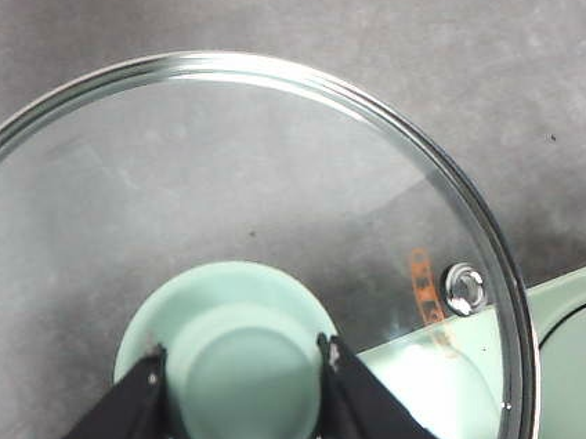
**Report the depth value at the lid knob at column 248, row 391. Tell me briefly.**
10.5 centimetres, roughly.

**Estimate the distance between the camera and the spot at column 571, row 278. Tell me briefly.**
Roughly 37.1 centimetres.

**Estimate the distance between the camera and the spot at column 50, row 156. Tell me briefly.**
Looks like 14.9 centimetres.

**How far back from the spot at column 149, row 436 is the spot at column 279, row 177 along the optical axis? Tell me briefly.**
About 28.6 centimetres.

